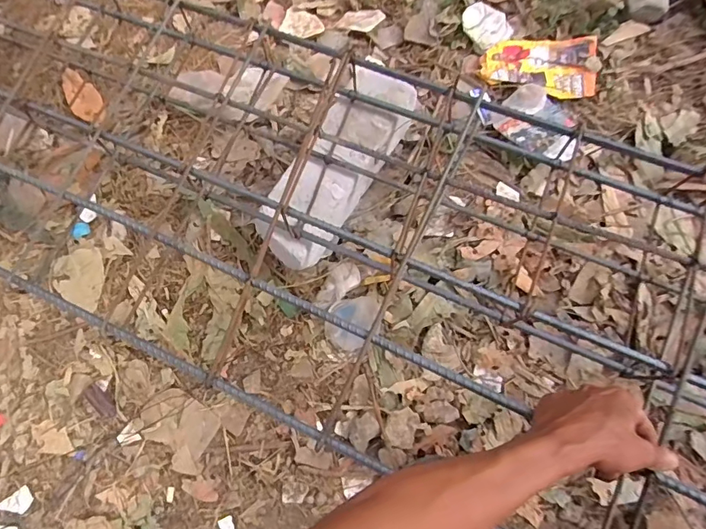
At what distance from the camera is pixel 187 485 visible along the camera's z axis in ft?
2.101

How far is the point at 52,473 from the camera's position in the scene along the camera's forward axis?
638 mm

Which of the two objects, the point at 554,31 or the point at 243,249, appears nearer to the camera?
the point at 243,249

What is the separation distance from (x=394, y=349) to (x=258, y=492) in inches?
12.55

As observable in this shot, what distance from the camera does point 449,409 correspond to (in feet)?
2.194

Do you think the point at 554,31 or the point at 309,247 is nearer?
the point at 309,247

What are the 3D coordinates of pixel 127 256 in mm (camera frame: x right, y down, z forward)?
(-383, -14, 739)

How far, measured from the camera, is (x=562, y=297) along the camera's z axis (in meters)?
0.706

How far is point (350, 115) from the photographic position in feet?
2.277

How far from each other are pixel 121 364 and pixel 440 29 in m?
0.764

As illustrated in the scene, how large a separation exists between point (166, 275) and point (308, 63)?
1.460ft

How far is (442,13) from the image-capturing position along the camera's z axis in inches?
32.10

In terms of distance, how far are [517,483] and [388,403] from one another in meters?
0.308

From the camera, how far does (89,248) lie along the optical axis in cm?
73.4

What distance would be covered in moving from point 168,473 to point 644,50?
3.269 feet

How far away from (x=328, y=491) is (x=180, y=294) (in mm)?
374

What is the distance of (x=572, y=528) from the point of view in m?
0.619

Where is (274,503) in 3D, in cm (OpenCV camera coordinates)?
(-11.4, 34.2, 63.7)

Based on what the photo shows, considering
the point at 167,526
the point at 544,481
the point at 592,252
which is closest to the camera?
the point at 544,481

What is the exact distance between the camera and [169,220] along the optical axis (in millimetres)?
754

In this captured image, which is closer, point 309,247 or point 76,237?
point 309,247

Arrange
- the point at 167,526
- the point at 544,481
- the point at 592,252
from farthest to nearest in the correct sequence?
the point at 592,252 → the point at 167,526 → the point at 544,481

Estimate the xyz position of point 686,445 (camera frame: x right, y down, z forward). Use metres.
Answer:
(0.426, 0.236, 0.632)
